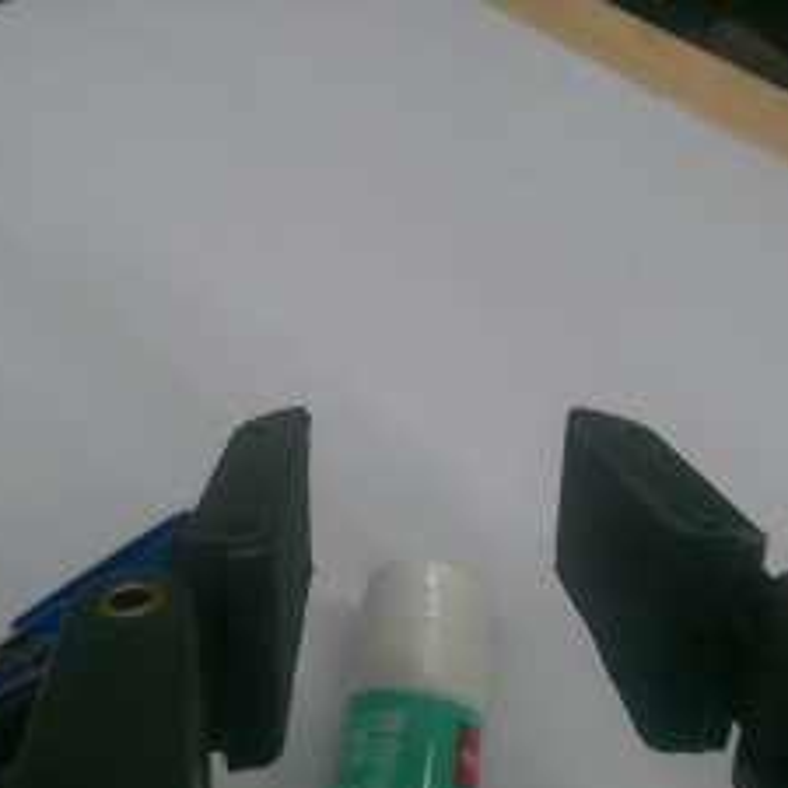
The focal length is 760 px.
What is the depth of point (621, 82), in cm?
31.9
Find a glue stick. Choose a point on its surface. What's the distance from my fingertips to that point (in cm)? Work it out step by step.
Where the fingertips would meet: pixel (415, 465), depth ≈ 11.2 cm
Glue stick: pixel (418, 674), depth ≈ 13.3 cm
Forward = object depth − fingertip depth = 13.3 − 11.2 = 2.1 cm
Right of the fingertips ≈ 0.2 cm
Down from the fingertips ≈ 3.8 cm
Straight-line distance = √(forward² + right² + down²) = √(2.1² + 0.2² + 3.8²) = 4.3 cm
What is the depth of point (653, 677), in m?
0.069
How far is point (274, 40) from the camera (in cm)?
30.6
